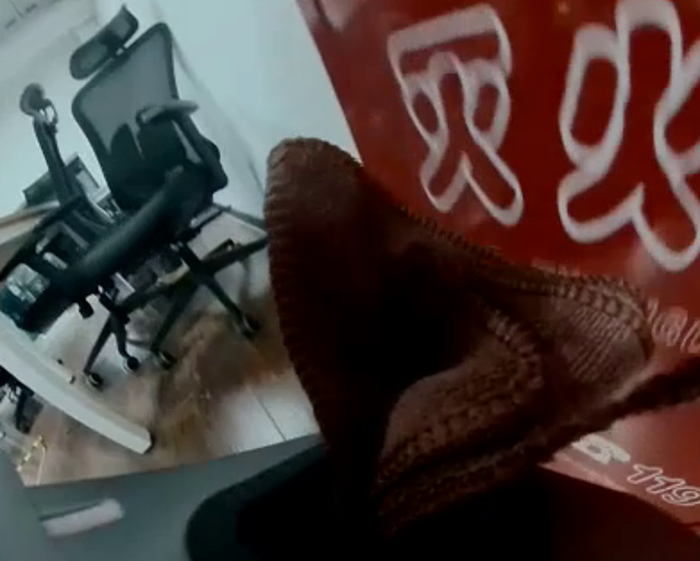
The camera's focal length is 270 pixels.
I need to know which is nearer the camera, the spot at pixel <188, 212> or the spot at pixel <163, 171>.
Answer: The closer one is the spot at pixel <188, 212>.
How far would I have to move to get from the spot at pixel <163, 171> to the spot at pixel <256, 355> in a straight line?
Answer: Estimated: 638 mm.
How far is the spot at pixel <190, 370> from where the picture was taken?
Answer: Looks like 701 mm.
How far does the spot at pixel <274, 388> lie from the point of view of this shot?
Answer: Roughly 557 mm from the viewpoint.
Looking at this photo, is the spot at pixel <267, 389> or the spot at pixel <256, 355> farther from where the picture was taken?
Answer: I think the spot at pixel <256, 355>.
